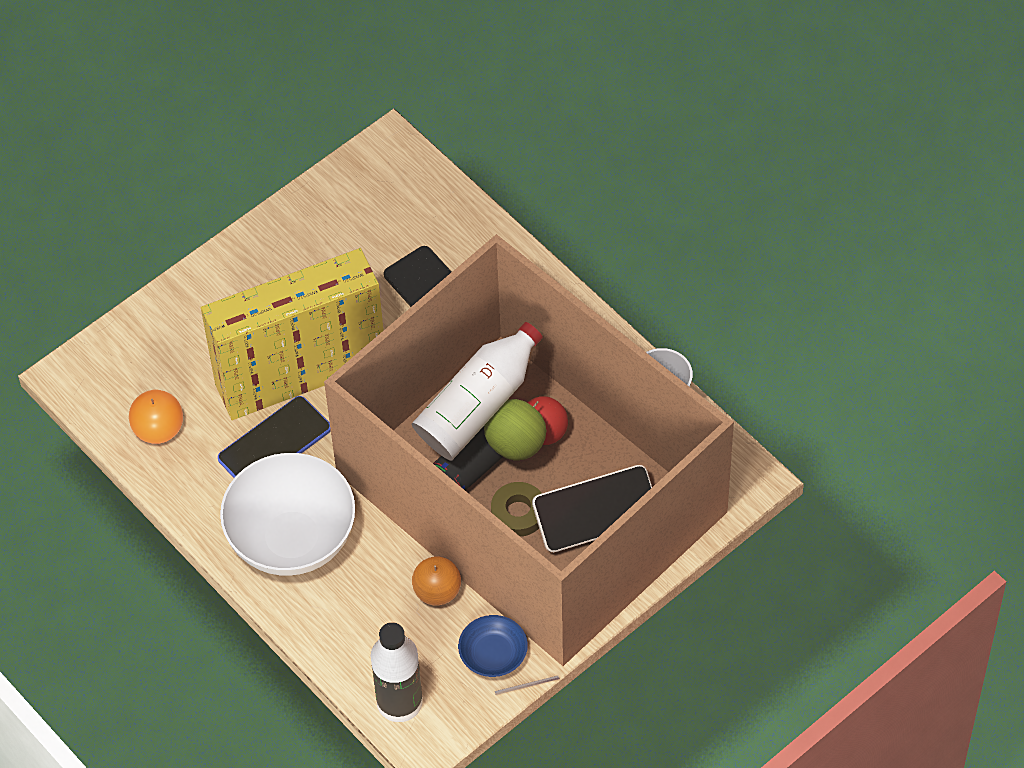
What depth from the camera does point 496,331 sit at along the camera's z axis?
4.177m

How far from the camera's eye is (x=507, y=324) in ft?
13.632

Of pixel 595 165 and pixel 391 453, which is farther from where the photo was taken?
pixel 595 165

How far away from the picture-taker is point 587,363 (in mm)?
4049

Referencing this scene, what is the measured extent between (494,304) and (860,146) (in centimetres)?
123.6

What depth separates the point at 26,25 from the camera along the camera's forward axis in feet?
17.527

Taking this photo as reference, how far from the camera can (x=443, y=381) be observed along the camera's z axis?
4148 millimetres

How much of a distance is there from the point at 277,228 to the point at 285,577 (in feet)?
1.744

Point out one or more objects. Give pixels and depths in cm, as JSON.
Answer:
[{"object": "phone", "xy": [277, 435], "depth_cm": 411.9}]

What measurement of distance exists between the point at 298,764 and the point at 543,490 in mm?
766

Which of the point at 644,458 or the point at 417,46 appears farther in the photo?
the point at 417,46

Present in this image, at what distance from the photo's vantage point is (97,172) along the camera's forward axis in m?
5.180

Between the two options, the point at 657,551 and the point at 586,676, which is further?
the point at 586,676

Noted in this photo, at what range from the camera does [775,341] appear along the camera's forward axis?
498.1 cm

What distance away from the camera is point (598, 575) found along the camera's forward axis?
3.840 m

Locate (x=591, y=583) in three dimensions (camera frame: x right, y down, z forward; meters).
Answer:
(0.095, 0.238, 3.839)

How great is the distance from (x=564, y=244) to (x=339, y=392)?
1242 mm

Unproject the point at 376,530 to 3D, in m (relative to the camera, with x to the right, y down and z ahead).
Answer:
(-0.171, 0.185, 4.051)
